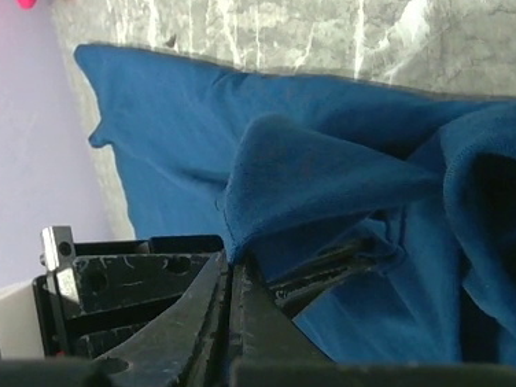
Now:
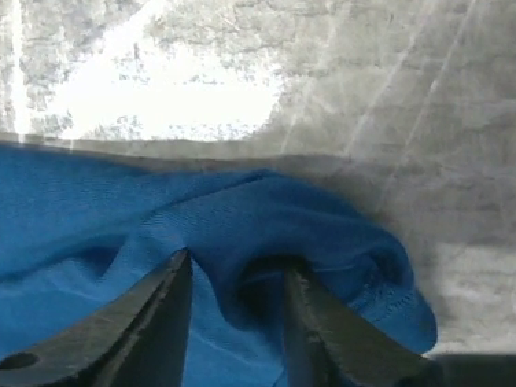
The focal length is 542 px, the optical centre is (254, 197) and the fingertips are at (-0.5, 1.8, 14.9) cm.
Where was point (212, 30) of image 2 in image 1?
out of view
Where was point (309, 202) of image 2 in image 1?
out of view
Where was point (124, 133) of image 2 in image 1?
[432, 69]
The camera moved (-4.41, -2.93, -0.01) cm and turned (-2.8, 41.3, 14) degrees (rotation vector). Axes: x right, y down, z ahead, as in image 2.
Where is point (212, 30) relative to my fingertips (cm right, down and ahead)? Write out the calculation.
Same point in image 1: out of view, so can't triangulate
Depth: about 14.4 cm
Right of the camera = (x - centre x) * depth / focal length = (212 - 254) * 14.4 / 542 = -1.1 cm
Down from the camera = (y - centre y) * depth / focal length = (30 - 197) * 14.4 / 542 = -4.4 cm
From the fingertips = (right, down, depth) - fingertips = (-1.1, -4.4, 14.4) - (-0.5, 1.8, 14.9) = (-0.6, -6.2, -0.5) cm
Would the fingertips close on that exact spot? no
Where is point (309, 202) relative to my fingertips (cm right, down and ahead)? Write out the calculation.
Same point in image 1: out of view, so can't triangulate
Depth: about 14.5 cm
Right of the camera = (x - centre x) * depth / focal length = (309 - 254) * 14.5 / 542 = 1.5 cm
Down from the camera = (y - centre y) * depth / focal length = (202 - 197) * 14.5 / 542 = 0.1 cm
From the fingertips = (right, down, depth) - fingertips = (1.5, 0.1, 14.5) - (-0.5, 1.8, 14.9) = (2.0, -1.7, -0.4) cm
Would the fingertips close on that exact spot? maybe
